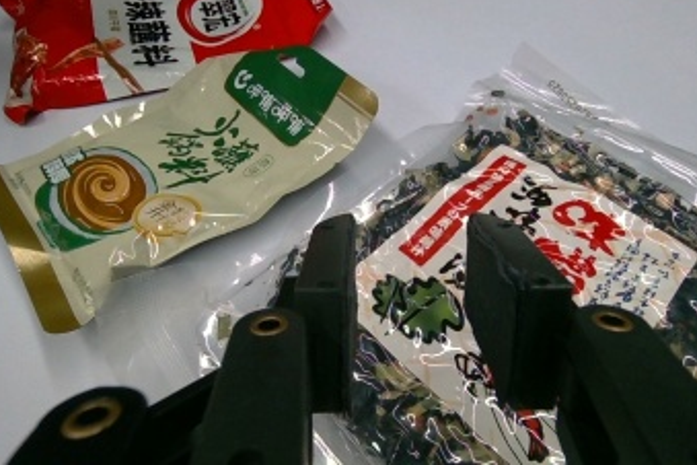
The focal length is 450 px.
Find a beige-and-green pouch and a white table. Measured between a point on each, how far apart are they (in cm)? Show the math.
Beige-and-green pouch: at (165, 177), depth ≈ 22.0 cm
White table: at (515, 33), depth ≈ 31.0 cm
Gap across the image ≈ 22.8 cm
Depth gap = 31.0 - 22.0 = 9.0 cm
Distance = √(gap across the image² + depth gap²) = √(22.8² + 9.0²) = 24.5 cm
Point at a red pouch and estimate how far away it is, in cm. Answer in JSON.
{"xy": [147, 21], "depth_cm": 31.8}
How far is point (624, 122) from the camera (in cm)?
25.4
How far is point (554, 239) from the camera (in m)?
0.190
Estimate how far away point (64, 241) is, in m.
0.197
